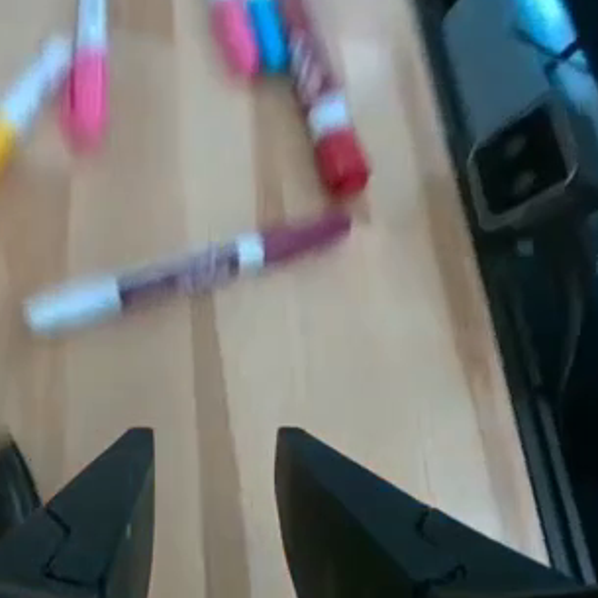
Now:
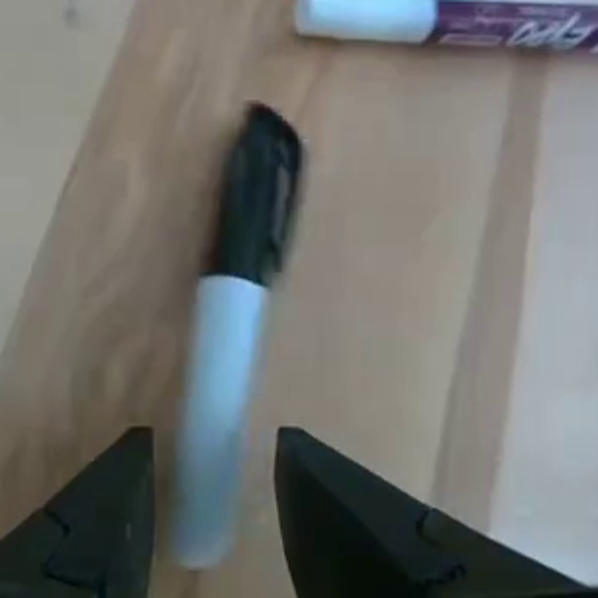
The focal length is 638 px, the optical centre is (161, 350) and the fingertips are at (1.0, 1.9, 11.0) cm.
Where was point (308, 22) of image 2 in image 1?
[35, 336]
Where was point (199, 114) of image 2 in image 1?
out of view
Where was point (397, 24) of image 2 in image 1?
[98, 315]
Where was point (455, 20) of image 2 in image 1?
[133, 284]
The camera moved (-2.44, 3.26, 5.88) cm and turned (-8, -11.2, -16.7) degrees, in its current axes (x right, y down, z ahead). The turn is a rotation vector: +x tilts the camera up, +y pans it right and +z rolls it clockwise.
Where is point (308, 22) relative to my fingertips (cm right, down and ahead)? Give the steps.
In image 1: (35, 336)
Lens distortion: small
With the camera's turn undone = (35, 336) rotated by (8, 11.2, 16.7) degrees = (181, 230)
Disparity in y = 230 − 22 = 208 px
Pixels from centre = 230 − 350 = -120 px
Depth = (focal length × move down − pixels from centre × move ahead) / disparity = (638 × 3.26 − (-120) × 5.88) / 208 = (2079.88 − (-705.6)) / 208 = 2785.48 / 208 = 13.4 cm
Right of the camera = (x − centre x) × depth / focal length = (308 − 161) × 13.4 / 638 = 3.1 cm
Down from the camera = (y − centre y) × depth / focal length = (22 − 350) × 13.4 / 638 = -6.9 cm
Offset = (right, down, depth) − fingertips = (3.1, -6.9, 13.4) − (1.0, 1.9, 11.0) = (2.1, -8.8, 2.4) cm
Between the fingers? no
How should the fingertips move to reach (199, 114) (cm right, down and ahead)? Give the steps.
In image 1: out of view, so can't triangulate
Depth by eye ≈ 12.9 cm
Right of the camera = (x − centre x) × depth / focal length = (199 − 161) × 12.9 / 638 = 0.8 cm
Down from the camera = (y − centre y) × depth / focal length = (114 − 350) × 12.9 / 638 = -4.8 cm
Offset = (right, down, depth) − fingertips = (0.8, -4.8, 12.9) − (1.0, 1.9, 11.0) = (-0.2, -6.7, 1.9) cm
Between the fingers? no
